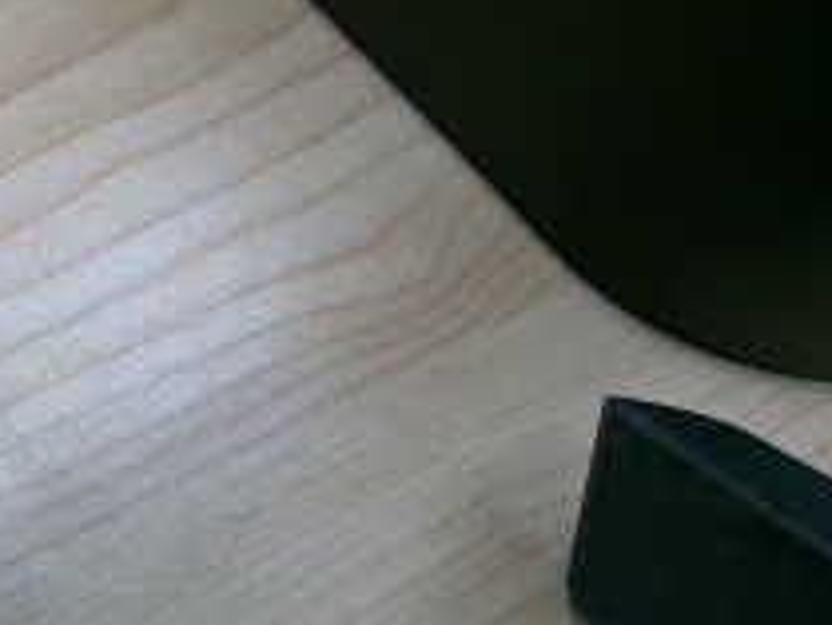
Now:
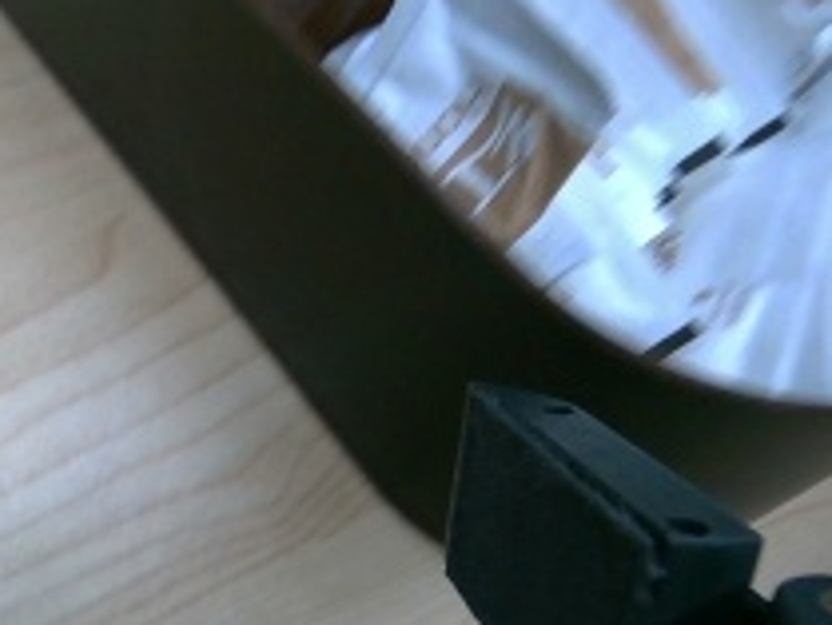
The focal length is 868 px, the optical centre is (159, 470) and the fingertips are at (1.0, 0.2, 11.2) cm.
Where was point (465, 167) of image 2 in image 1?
out of view
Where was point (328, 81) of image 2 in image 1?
out of view
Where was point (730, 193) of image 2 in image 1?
out of view
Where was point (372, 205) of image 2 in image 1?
out of view
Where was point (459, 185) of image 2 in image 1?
out of view
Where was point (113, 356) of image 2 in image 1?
[189, 106]
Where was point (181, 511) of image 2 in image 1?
[295, 292]
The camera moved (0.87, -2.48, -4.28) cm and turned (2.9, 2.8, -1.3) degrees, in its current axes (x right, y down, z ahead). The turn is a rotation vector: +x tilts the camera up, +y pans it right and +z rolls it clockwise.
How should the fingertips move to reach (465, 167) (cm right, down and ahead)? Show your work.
Match in image 1: out of view, so can't triangulate
Depth ≈ 15.5 cm
Right of the camera = (x - centre x) × depth / focal length = (465 - 159) × 15.5 / 868 = 5.5 cm
Down from the camera = (y - centre y) × depth / focal length = (167 - 470) × 15.5 / 868 = -5.4 cm
From the fingertips = (right, down, depth) - fingertips = (5.5, -5.4, 15.5) - (1.0, 0.2, 11.2) = (4.5, -5.6, 4.3) cm
Between the fingers? no
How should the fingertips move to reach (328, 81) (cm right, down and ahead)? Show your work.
Match in image 1: out of view, so can't triangulate
Depth ≈ 12.4 cm
Right of the camera = (x - centre x) × depth / focal length = (328 - 159) × 12.4 / 868 = 2.4 cm
Down from the camera = (y - centre y) × depth / focal length = (81 - 470) × 12.4 / 868 = -5.6 cm
From the fingertips = (right, down, depth) - fingertips = (2.4, -5.6, 12.4) - (1.0, 0.2, 11.2) = (1.4, -5.8, 1.2) cm
Between the fingers? no
